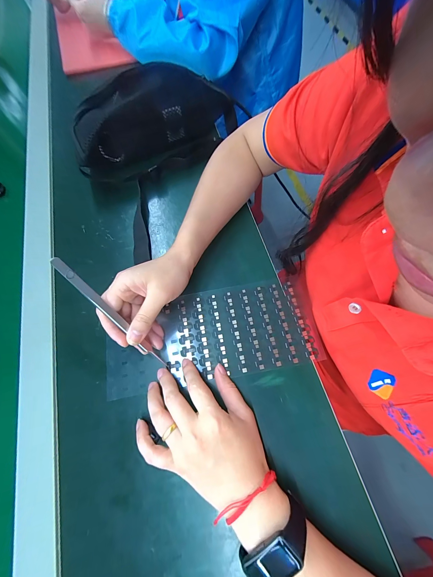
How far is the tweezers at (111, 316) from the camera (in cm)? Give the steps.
Opposite edges: (53, 257), (164, 366)
Physical size across the line of sight ≈ 16.4 cm
Size in pixels = √((164 − 53)² + (366 − 257)²) = 156 px
Focal length ≈ 230 px
Depth = focal length × physical size ÷ size in pixels = 230 × 16.4 ÷ 156 = 24.2 cm
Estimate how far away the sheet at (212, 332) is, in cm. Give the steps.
Opposite edges: (106, 358), (308, 325)
Physical size across the line of sight ≈ 25.9 cm
Size in pixels = √((308 − 106)² + (358 − 325)²) = 205 px
Depth = focal length × physical size ÷ size in pixels = 230 × 25.9 ÷ 205 = 29.1 cm
